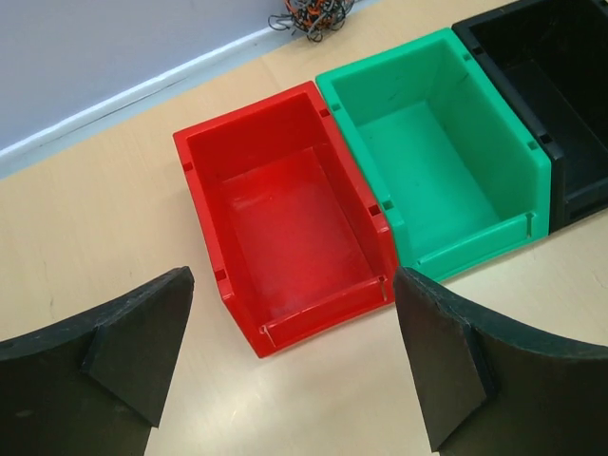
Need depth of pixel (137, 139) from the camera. Somewhere near 0.388 m.
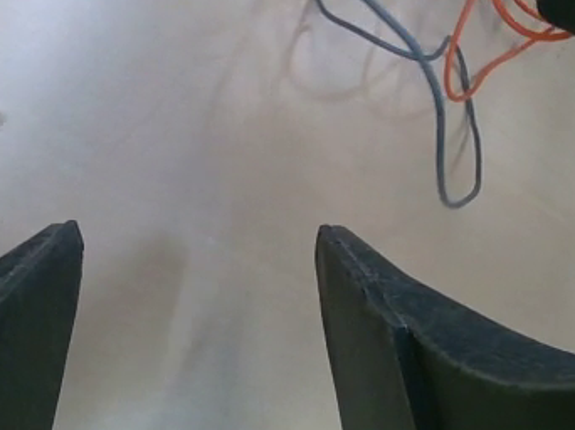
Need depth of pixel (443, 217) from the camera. Somewhere near 0.233 m.
